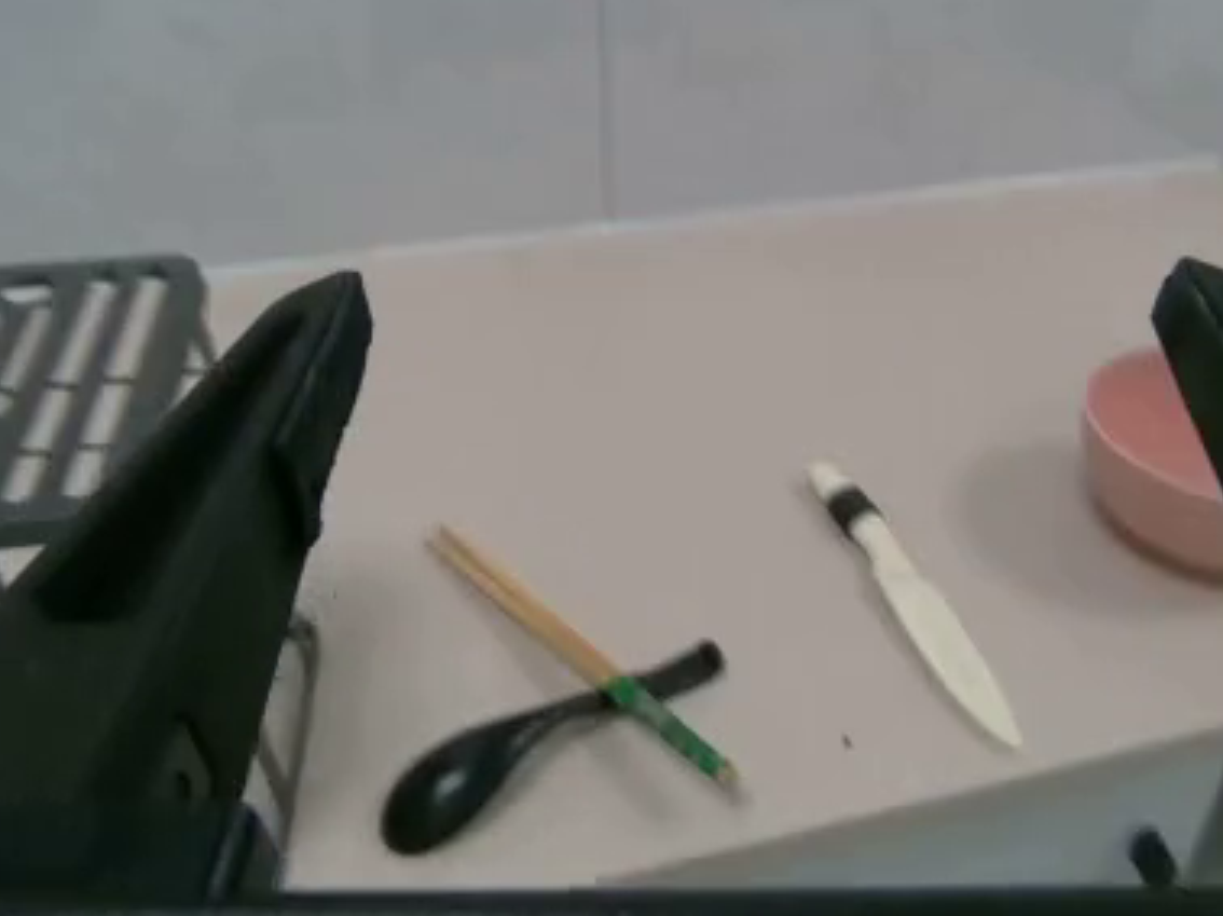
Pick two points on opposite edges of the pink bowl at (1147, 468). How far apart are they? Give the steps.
Physical size ≈ 12.2 cm
Edge pixels: (1103, 367), (1194, 574)
Size in the image = √((1194 − 1103)² + (574 − 367)²) = 226 px
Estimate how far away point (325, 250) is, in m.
0.890
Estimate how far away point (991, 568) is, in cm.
56.0
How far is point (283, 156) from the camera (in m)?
0.839
